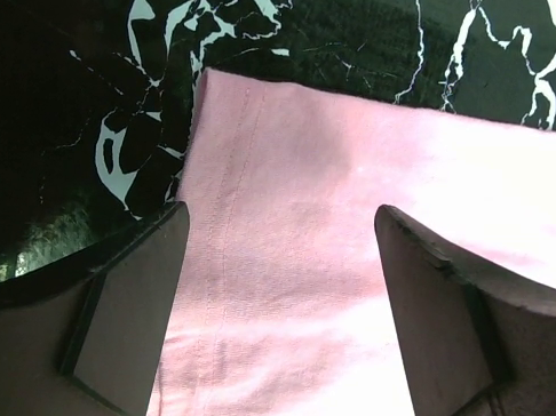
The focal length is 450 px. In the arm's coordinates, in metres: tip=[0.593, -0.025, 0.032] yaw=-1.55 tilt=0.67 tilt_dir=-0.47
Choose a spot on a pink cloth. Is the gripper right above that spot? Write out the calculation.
Pink cloth: pixel (280, 336)
Spot straight below the gripper: (265, 197)
Offset right in the picture ≈ 0.007 m
Offset up in the picture ≈ -0.063 m
Picture right, in the arm's axes = (cos(yaw), sin(yaw)) = (cos(-1.55), sin(-1.55)) = (0.021, -1.000)
Picture up, in the arm's axes = (-sin(yaw), cos(yaw)) = (1.000, 0.021)
Move = offset right · picture right + offset up · picture up = 0.007 · (0.021, -1.000) + (-0.063) · (1.000, 0.021) = (-0.063, -0.008) m
Goal = tip + move = (0.593, -0.025) + (-0.063, -0.008) = (0.530, -0.033) m
Length of the move = √((-0.063)² + (-0.008)²) = 0.064 m
Lined up (within 0.02 m)? 0.064 ≥ 0.02, so no
